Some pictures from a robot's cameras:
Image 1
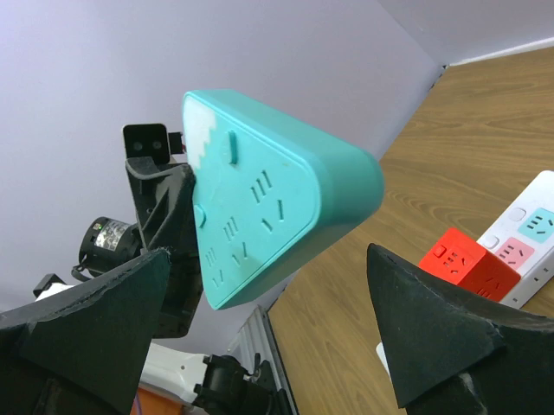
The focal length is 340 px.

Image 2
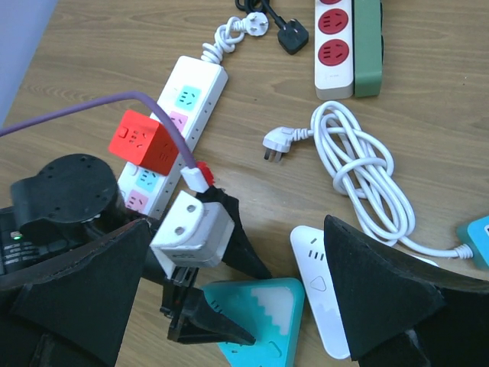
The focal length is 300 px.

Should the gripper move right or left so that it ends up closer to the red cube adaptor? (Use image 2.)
Left

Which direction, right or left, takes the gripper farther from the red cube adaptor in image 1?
Left

